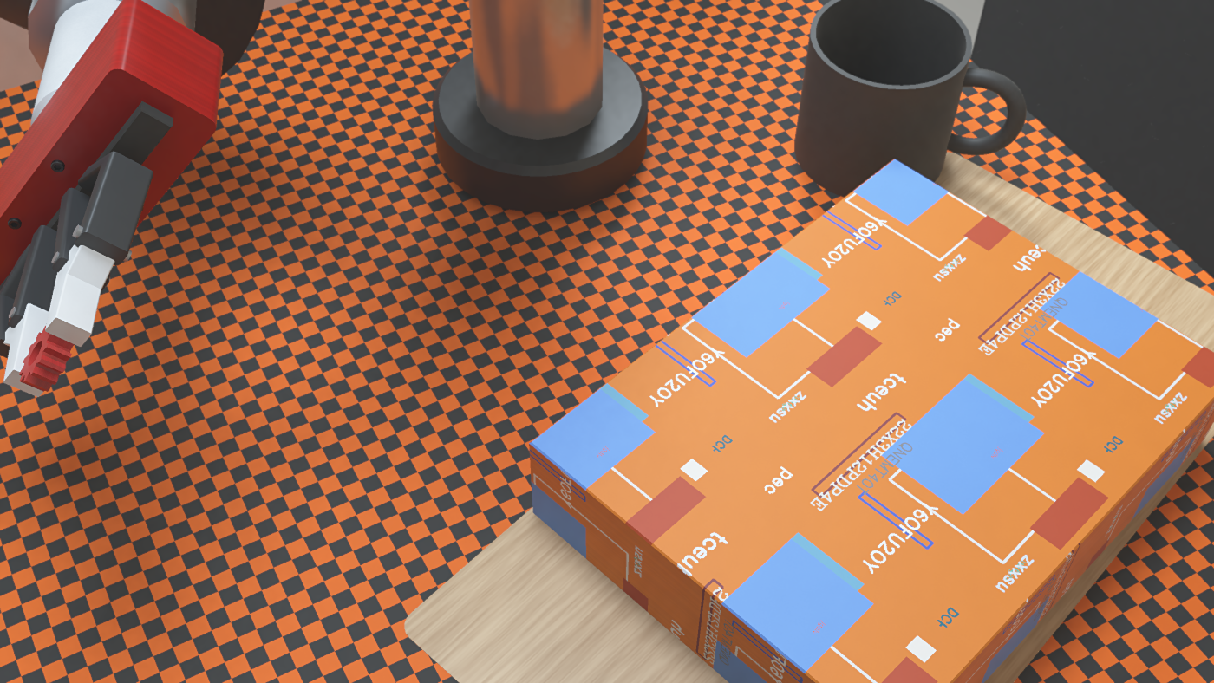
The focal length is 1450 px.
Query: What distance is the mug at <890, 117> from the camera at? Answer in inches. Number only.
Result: 30.1
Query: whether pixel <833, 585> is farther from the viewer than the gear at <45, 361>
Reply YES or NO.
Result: YES
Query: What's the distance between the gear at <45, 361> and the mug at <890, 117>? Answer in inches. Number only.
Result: 17.8
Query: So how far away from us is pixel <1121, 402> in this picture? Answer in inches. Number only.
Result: 25.5
